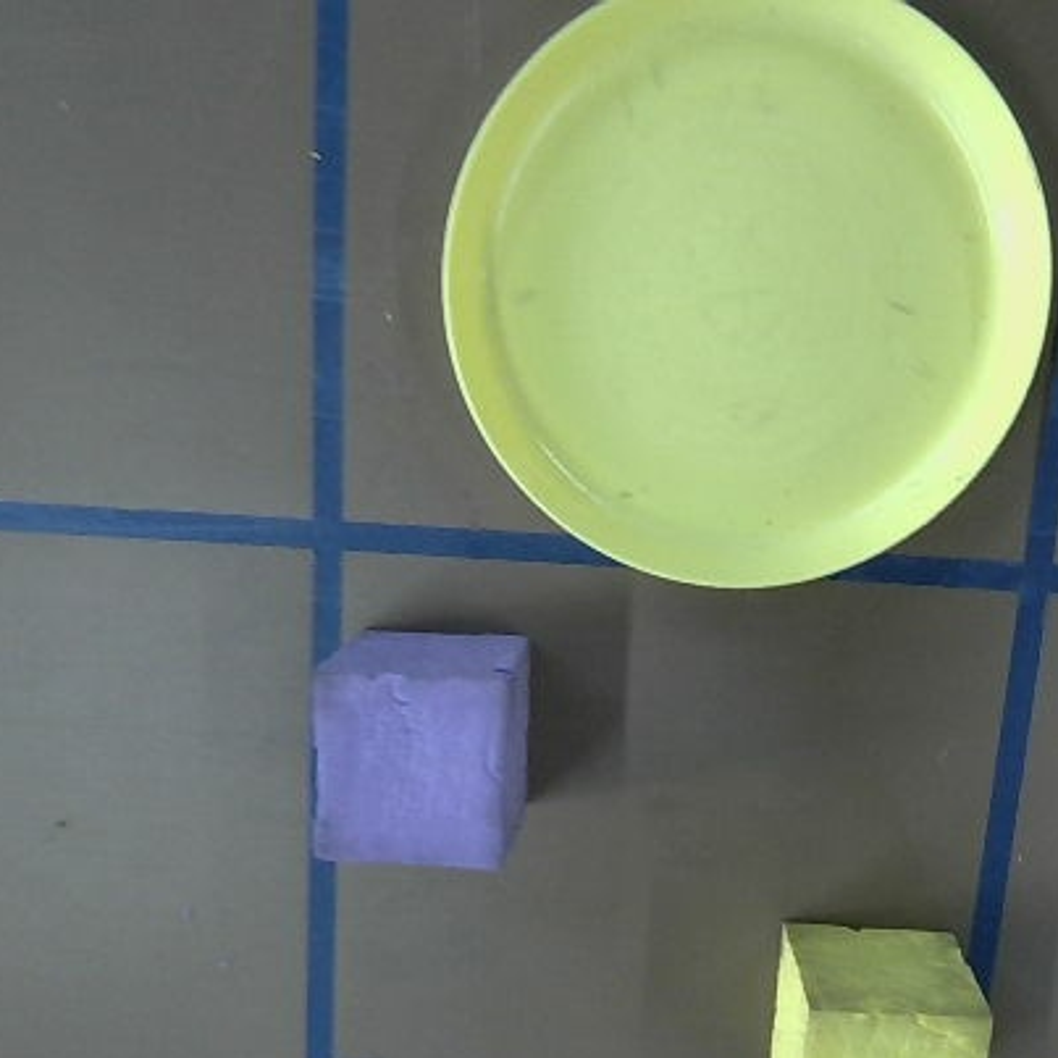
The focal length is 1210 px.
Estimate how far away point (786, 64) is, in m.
0.369
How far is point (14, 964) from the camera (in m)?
0.439
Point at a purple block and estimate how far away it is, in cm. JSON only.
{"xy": [423, 715], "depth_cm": 35.7}
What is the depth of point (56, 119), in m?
0.375
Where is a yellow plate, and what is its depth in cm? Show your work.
Position in the image: (749, 237)
Opposite edges: (444, 294), (1048, 294)
Size in pixels = 1048 - 444 = 604 px
True size ~ 18.4 cm
Depth = focal length * true size / size in pixels = 1210 * 18.4 / 604 = 36.9 cm
